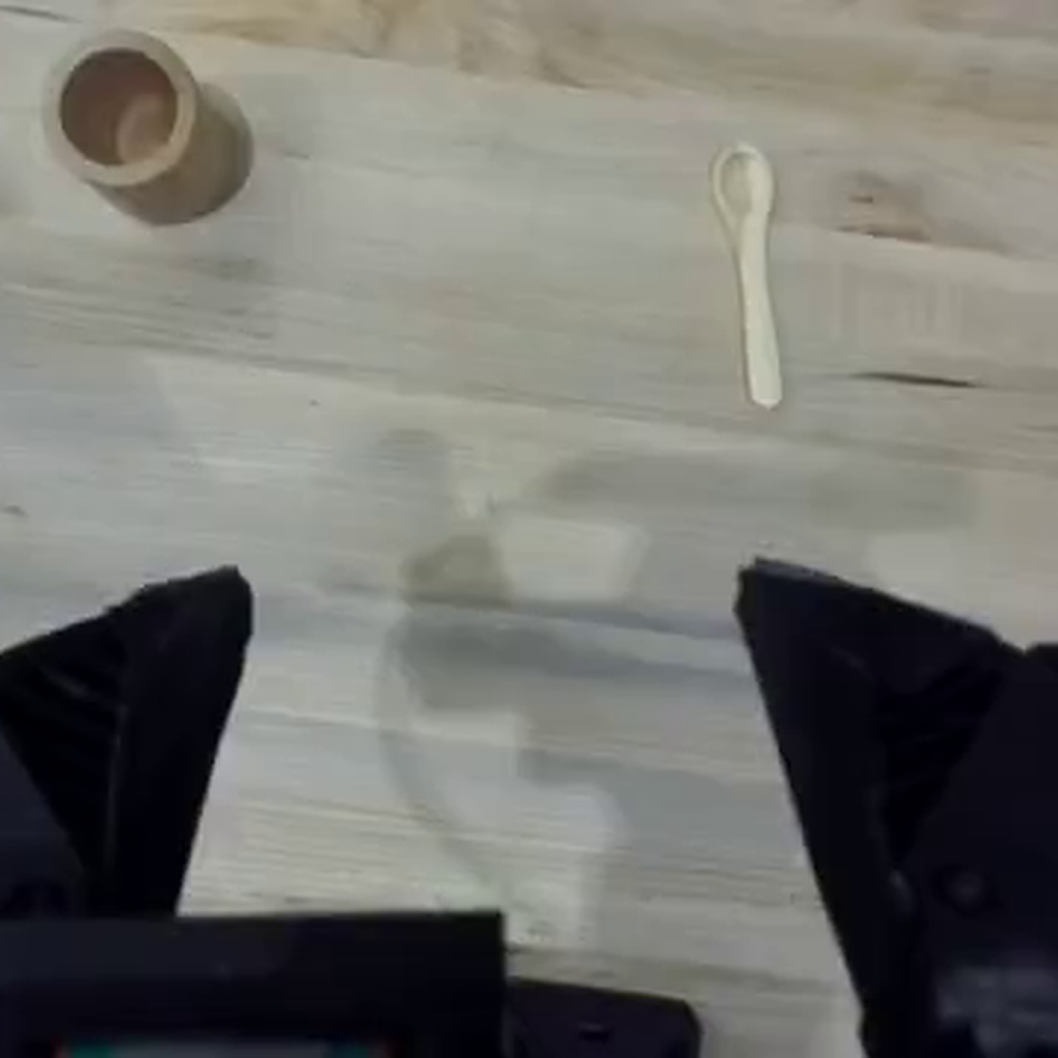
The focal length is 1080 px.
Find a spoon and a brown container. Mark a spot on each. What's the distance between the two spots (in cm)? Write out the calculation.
Spoon: at (745, 174), depth ~ 45.9 cm
Brown container: at (151, 133), depth ~ 43.8 cm
Difference in the image plane ~ 24.7 cm
Depth difference = 45.9 - 43.8 = 2.1 cm
Distance = sqrt(difference in the image plane**2 + depth difference**2) = sqrt(24.7**2 + 2.1**2) = 24.8 cm
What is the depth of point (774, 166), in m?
0.459
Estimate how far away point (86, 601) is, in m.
0.458
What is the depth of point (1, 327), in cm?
45.5
